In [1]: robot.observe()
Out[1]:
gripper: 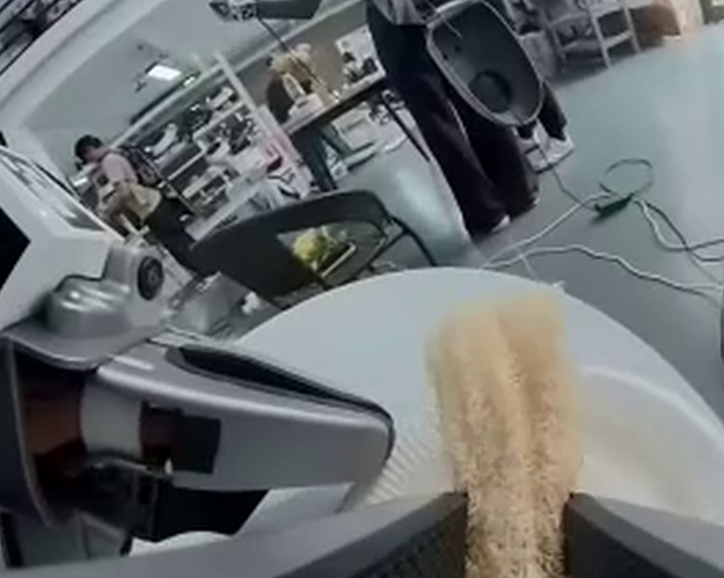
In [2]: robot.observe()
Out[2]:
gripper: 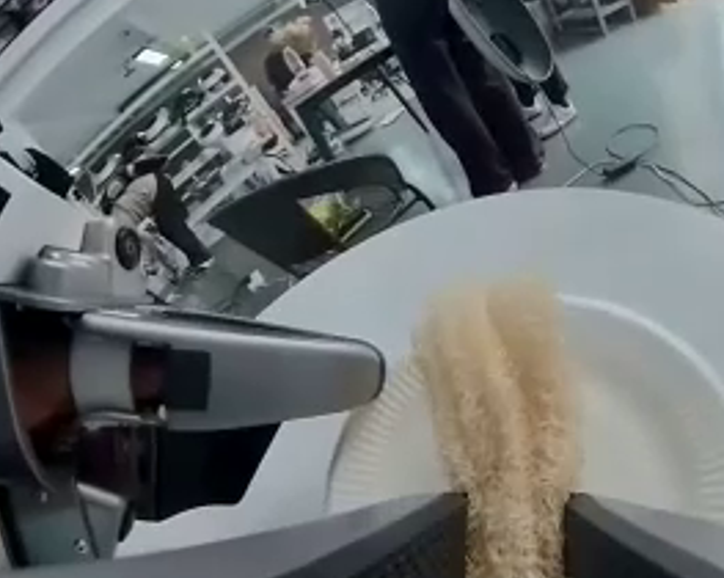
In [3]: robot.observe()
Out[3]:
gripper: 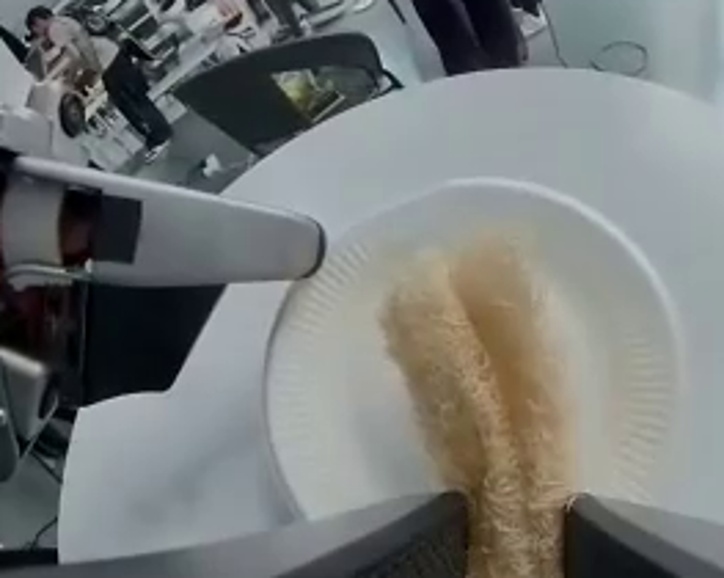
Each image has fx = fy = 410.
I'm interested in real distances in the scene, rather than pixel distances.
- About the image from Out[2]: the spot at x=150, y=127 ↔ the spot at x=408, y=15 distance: 355.2 centimeters.
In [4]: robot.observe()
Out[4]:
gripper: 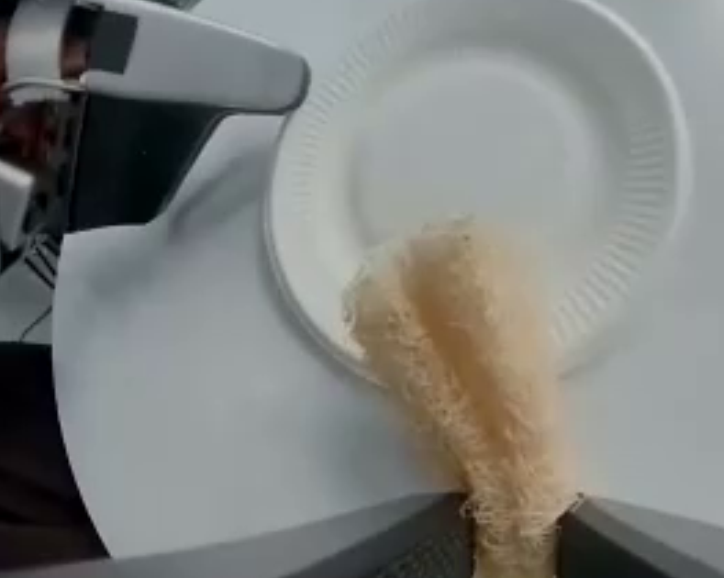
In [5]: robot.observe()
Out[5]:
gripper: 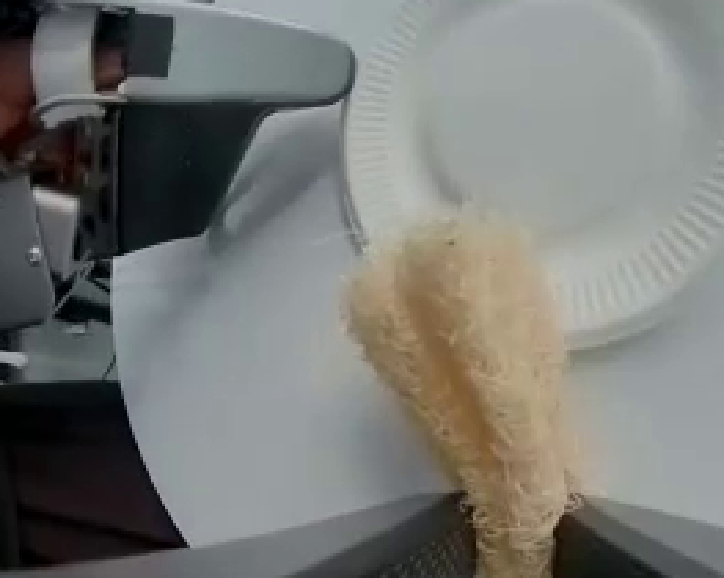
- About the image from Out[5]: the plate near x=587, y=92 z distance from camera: 13.6 centimeters.
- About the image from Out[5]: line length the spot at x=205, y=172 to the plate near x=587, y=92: 15.6 centimeters.
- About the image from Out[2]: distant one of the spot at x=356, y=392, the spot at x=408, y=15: The spot at x=408, y=15.
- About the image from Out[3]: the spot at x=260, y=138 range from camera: 110.8 centimeters.
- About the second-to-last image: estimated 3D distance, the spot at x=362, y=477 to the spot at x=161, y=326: 13.4 centimeters.
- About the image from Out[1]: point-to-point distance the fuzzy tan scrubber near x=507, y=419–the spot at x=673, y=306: 101.3 centimeters.
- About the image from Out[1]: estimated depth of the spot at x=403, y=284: 30.1 centimeters.
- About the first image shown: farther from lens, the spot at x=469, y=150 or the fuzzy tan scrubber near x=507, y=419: The spot at x=469, y=150.
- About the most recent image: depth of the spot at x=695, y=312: 11.1 centimeters.
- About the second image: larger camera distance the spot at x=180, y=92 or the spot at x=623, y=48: The spot at x=180, y=92.
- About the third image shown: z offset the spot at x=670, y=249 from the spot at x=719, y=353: 3.3 centimeters.
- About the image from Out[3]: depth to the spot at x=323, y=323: 17.4 centimeters.
